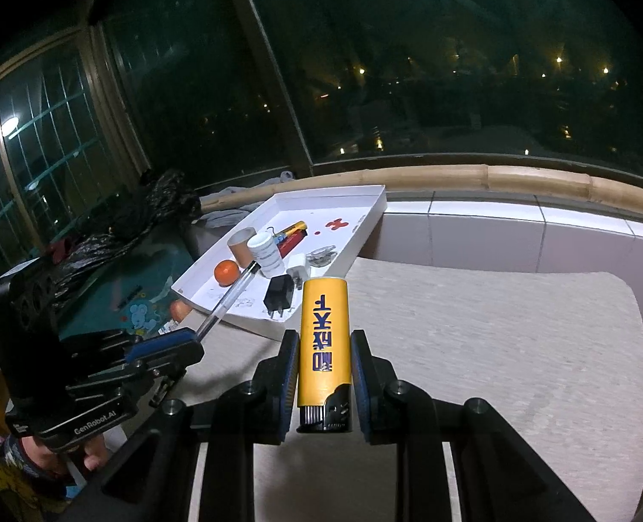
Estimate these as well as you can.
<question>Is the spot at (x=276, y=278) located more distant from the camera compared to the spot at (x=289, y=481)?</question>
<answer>Yes.</answer>
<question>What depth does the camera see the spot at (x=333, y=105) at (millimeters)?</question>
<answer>Approximately 472 millimeters.</answer>
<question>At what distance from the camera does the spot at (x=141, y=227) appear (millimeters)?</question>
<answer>Approximately 618 millimeters.</answer>
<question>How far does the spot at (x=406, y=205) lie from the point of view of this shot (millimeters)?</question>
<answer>Approximately 432 millimeters.</answer>
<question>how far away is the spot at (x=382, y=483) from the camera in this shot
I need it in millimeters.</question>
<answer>Approximately 128 millimeters.</answer>
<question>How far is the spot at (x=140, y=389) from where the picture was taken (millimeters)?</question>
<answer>Approximately 120 millimeters.</answer>
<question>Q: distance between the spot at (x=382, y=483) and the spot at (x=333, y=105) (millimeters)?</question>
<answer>Approximately 585 millimeters.</answer>
